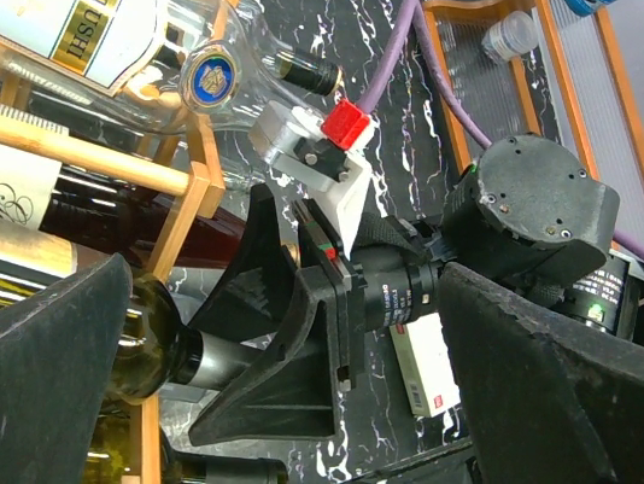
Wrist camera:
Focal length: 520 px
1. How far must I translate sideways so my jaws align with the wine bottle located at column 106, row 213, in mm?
103 mm to the left
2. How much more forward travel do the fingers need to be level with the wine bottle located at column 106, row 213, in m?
0.107 m
